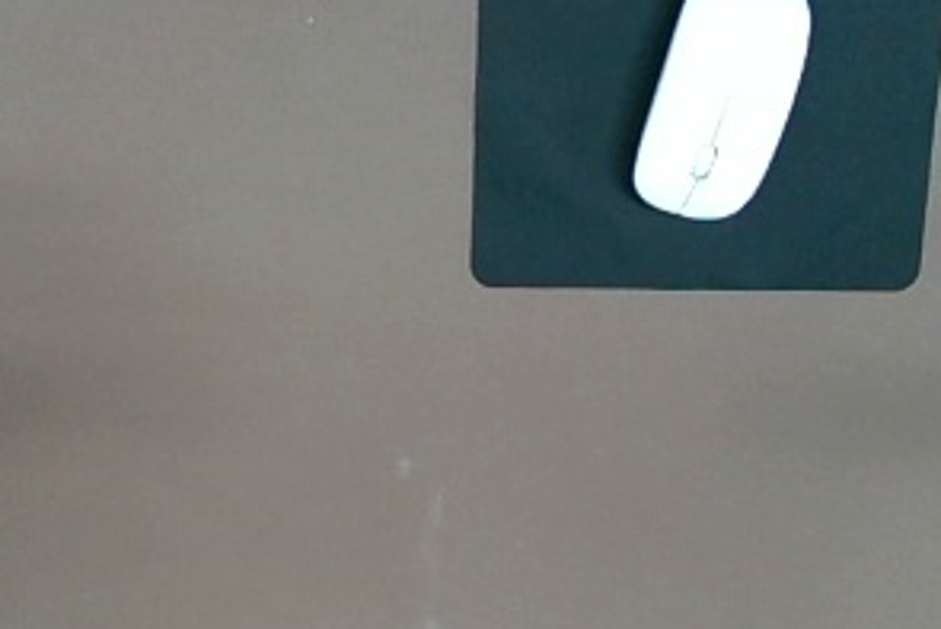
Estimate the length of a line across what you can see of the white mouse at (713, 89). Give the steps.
True size: about 5.9 cm
Endpoints: (661, 73), (788, 113)
Size in the image = sqrt((788 - 661)^2 + (113 - 73)^2) = 133 px
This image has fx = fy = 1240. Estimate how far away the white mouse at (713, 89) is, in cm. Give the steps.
Depth = focal length * true size / size in the image = 1240 * 5.9 / 133 = 55.0 cm
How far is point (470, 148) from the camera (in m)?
0.560
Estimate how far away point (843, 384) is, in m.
0.579
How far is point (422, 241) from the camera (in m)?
0.568
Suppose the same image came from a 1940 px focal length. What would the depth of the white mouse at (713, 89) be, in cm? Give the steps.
Depth = focal length * true size / size in the image = 1940 * 5.9 / 133 = 86.1 cm
